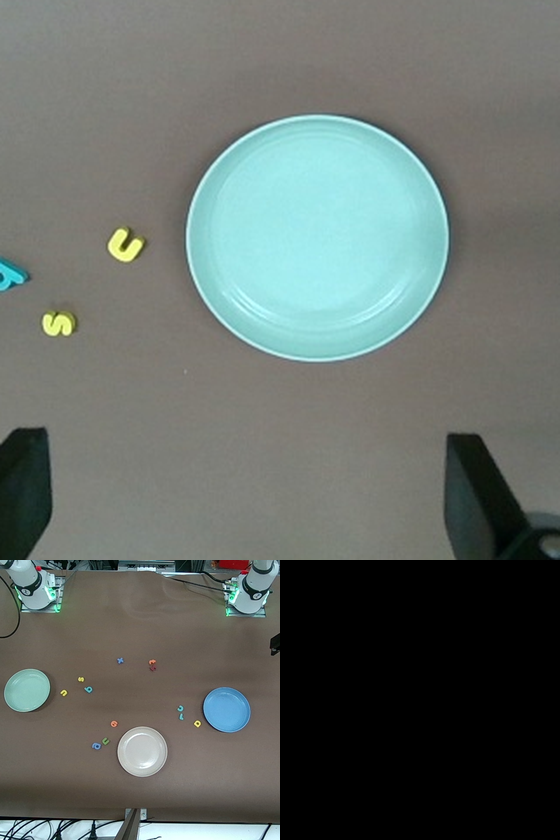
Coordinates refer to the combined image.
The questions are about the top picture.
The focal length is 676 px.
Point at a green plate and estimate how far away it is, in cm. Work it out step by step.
Pixel: (317, 237)
Edges: (185, 238), (449, 238)
Span in the image = 449 - 185 = 264 px
Actual span: about 19.9 cm
Distance = focal length * actual span / span in the image = 676 * 19.9 / 264 = 51.0 cm
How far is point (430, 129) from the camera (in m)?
0.50
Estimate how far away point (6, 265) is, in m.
0.54
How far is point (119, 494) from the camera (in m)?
0.61
